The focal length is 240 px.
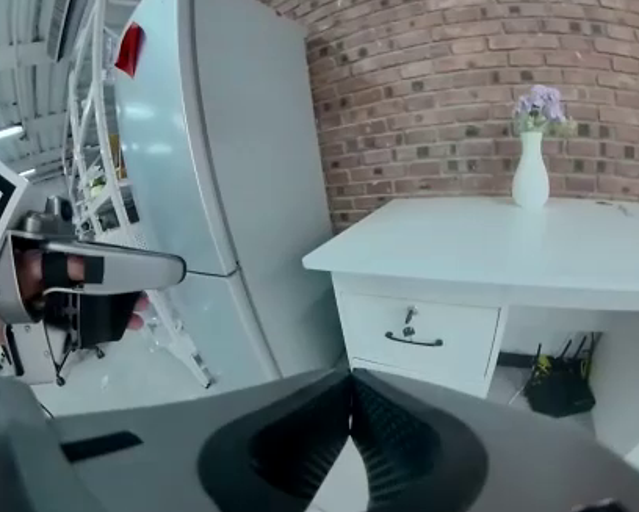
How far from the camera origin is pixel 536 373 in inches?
26.56

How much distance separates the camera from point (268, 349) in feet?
2.369

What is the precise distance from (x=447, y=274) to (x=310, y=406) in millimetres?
275

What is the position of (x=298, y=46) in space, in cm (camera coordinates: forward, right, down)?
(73.6, -10.5, -79.5)

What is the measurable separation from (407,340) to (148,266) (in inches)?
17.22

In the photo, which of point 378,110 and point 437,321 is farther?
point 378,110

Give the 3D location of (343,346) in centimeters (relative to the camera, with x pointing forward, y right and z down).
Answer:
(116.6, 11.7, 46.6)

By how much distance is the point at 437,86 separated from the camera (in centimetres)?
63.6

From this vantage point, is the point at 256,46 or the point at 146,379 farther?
the point at 146,379

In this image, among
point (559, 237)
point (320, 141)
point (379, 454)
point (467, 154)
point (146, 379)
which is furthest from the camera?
point (146, 379)

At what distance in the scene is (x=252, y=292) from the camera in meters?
0.665

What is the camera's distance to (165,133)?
1.695ft

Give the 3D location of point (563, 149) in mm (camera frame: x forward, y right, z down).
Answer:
(483, 760, -349)

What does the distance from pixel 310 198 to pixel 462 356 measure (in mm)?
719

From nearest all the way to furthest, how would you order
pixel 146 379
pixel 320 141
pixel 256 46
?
pixel 256 46 < pixel 320 141 < pixel 146 379

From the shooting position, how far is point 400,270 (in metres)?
0.330

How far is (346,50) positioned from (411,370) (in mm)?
1087

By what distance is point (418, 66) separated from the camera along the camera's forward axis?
639 mm

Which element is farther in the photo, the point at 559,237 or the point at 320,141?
the point at 320,141

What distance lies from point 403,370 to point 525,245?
0.359 m

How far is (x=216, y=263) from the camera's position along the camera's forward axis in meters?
0.590

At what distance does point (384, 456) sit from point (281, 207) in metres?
0.731

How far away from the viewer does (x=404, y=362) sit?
1.519 ft
